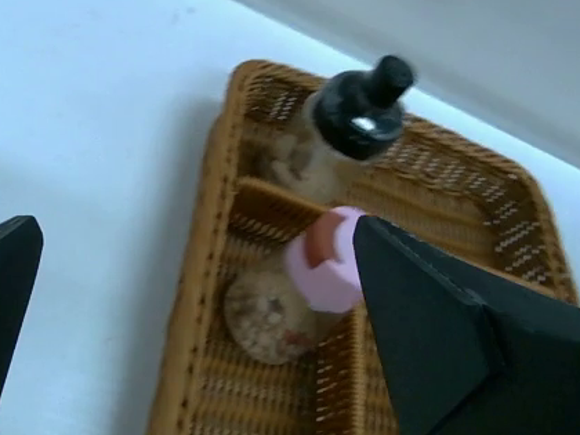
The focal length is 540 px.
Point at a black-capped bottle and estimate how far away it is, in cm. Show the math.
Location: (350, 120)
Opposite edges: (310, 95), (377, 157)
Apparent size = sqrt((377 - 310)^2 + (157 - 95)^2) = 91 px
True size: about 5.9 cm
Depth = focal length * true size / apparent size = 540 * 5.9 / 91 = 35.0 cm
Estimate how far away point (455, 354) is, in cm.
8.7
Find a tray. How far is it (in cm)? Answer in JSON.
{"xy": [236, 423], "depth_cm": 31.1}
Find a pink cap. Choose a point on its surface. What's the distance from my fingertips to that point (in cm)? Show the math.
Where the fingertips would meet: pixel (195, 229), depth: about 14.9 cm
Pink cap: pixel (322, 264), depth: about 26.7 cm
Ahead = object depth - fingertip depth = 26.7 - 14.9 = 11.8 cm
Right of the fingertips: about 5.9 cm
Down from the fingertips: about 3.1 cm
Distance = sqrt(ahead^2 + right^2 + down^2) = sqrt(11.8^2 + 5.9^2 + 3.1^2) = 13.6 cm
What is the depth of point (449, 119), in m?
0.578
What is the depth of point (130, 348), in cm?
32.0
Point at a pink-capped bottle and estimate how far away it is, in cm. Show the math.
Location: (285, 303)
Opposite edges: (281, 250), (333, 325)
Apparent size = sqrt((333 - 281)^2 + (325 - 250)^2) = 91 px
True size: about 4.9 cm
Depth = focal length * true size / apparent size = 540 * 4.9 / 91 = 29.1 cm
